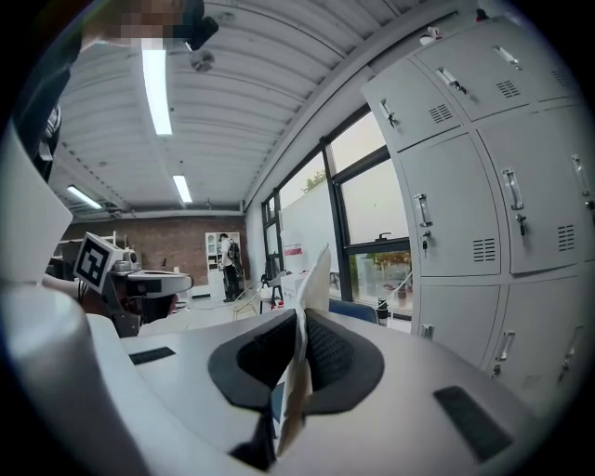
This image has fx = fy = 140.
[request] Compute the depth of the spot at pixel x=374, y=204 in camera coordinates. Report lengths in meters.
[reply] 1.29
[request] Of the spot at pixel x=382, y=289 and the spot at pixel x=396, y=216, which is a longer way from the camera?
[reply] spot at pixel x=382, y=289
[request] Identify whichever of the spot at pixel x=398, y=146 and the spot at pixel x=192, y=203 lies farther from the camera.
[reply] spot at pixel x=192, y=203
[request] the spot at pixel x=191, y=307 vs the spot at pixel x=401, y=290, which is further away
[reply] spot at pixel x=191, y=307
